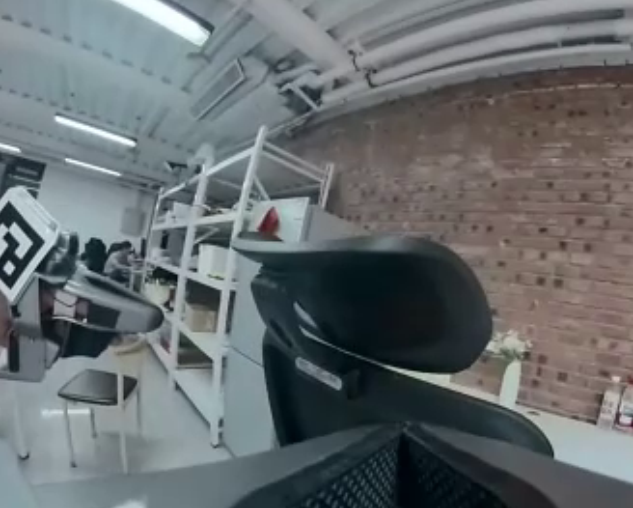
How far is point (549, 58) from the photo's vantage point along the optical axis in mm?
1097

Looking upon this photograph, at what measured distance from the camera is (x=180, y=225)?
2886 mm

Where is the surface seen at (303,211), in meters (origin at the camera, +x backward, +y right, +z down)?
(-1.441, -0.062, -0.203)

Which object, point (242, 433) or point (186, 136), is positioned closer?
point (242, 433)

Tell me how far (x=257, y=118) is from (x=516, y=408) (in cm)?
329.6

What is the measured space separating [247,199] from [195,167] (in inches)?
79.91

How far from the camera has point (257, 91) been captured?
255.5cm

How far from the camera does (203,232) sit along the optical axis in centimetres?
278.7

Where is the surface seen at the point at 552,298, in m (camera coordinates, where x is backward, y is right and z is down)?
(-0.986, 1.018, 0.180)

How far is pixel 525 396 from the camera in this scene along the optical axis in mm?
978

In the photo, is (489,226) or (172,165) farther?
(172,165)

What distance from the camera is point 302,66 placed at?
223.2cm

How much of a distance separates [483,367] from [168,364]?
8.324ft

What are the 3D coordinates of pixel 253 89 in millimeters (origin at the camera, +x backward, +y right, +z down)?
(-2544, -608, -1442)

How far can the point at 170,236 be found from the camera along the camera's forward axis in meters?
4.415

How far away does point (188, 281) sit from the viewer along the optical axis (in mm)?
2879

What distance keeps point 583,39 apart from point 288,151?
2.568 m

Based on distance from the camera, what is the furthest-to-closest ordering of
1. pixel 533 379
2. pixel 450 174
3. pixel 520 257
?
pixel 450 174
pixel 520 257
pixel 533 379

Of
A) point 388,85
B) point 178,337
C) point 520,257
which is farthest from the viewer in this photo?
point 178,337

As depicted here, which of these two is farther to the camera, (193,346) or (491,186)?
(193,346)

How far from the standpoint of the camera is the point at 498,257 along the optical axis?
4.008 ft

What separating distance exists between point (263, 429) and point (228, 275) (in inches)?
35.34

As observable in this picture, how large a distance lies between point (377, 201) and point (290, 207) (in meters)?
0.669
